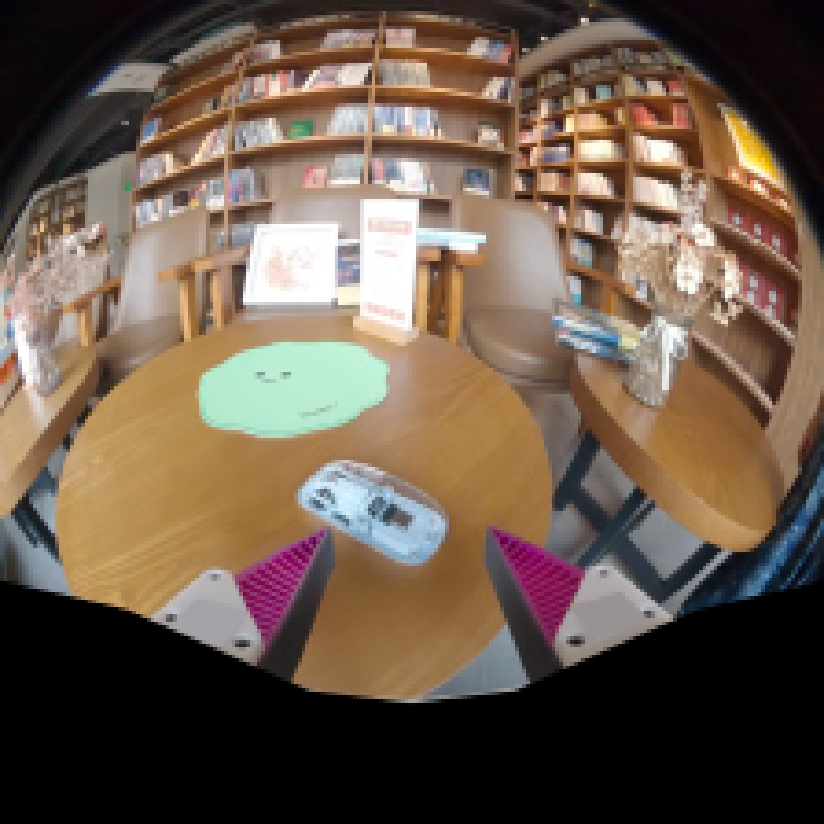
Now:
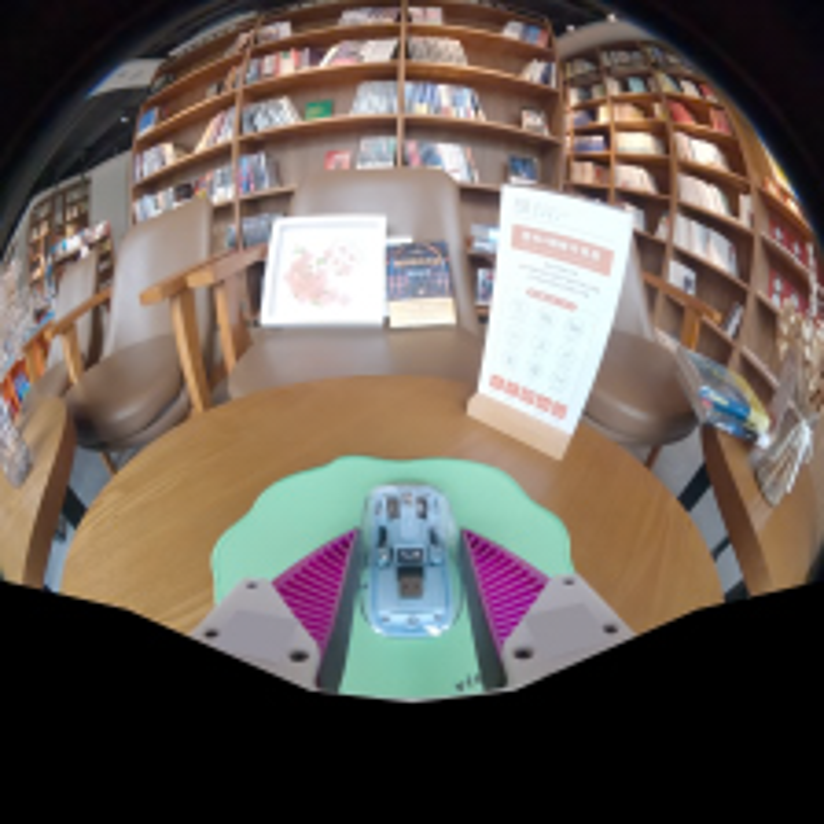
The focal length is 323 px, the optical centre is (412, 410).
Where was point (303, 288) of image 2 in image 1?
[275, 278]
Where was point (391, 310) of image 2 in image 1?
[339, 293]
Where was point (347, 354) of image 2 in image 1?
[302, 320]
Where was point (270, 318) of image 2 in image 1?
[250, 298]
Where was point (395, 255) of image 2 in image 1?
[344, 253]
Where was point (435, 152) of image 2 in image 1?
[398, 168]
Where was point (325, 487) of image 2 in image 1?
[265, 352]
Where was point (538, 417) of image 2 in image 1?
[390, 322]
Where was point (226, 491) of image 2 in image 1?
[213, 358]
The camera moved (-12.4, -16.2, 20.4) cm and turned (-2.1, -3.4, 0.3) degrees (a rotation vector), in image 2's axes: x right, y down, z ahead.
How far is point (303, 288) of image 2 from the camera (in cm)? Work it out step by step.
Match in image 1: (275, 278)
Lens distortion: too large to triangulate
Estimated depth ≈ 71.6 cm
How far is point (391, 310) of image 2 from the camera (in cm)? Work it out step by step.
Match in image 1: (339, 293)
Lens distortion: too large to triangulate
Estimated depth ≈ 72.5 cm
